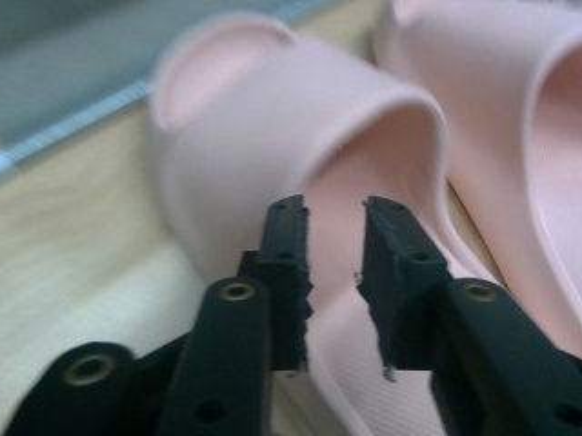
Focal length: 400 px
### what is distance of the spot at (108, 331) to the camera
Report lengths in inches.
6.6 in

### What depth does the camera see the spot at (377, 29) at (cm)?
25.5 cm

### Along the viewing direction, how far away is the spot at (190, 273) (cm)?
18.1 cm

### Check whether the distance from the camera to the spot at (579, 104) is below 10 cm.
no

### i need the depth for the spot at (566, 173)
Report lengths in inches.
8.6 in

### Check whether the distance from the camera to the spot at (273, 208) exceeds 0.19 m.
no

